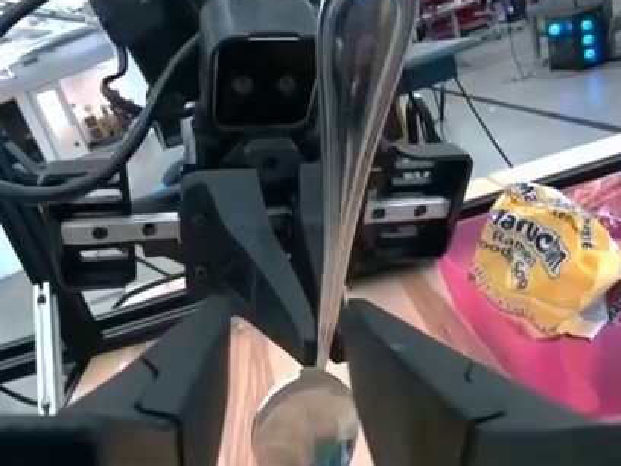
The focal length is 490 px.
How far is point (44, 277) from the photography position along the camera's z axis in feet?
1.715

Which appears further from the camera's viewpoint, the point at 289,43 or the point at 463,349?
the point at 463,349

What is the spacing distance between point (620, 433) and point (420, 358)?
36 mm

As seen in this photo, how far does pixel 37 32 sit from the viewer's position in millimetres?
4196

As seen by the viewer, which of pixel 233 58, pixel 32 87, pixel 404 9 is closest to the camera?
pixel 404 9

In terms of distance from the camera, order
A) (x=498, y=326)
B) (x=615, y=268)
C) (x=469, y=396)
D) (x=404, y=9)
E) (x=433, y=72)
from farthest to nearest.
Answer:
(x=433, y=72)
(x=498, y=326)
(x=615, y=268)
(x=404, y=9)
(x=469, y=396)

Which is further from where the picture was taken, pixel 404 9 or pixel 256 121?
pixel 256 121

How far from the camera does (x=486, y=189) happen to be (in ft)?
2.179

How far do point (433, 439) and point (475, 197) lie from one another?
0.612m

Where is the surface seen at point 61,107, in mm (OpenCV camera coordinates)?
(-2361, -1196, 4444)

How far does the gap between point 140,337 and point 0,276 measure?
150.62 inches

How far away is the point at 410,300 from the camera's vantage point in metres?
0.491

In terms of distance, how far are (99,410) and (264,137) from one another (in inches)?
6.75

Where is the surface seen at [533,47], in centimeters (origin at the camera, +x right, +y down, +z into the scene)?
(229.3, -192.8, 550.7)

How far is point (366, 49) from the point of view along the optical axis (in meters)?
0.096

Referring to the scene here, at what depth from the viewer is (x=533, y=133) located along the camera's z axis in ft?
11.641

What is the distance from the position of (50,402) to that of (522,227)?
456mm

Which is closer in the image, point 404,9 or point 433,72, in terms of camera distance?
point 404,9

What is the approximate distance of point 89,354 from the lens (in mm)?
561

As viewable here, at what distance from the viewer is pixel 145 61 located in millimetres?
238

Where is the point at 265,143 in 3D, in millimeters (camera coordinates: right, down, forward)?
(-19, -37, 209)

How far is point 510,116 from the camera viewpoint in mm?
4019

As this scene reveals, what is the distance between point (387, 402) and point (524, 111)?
436.9 cm
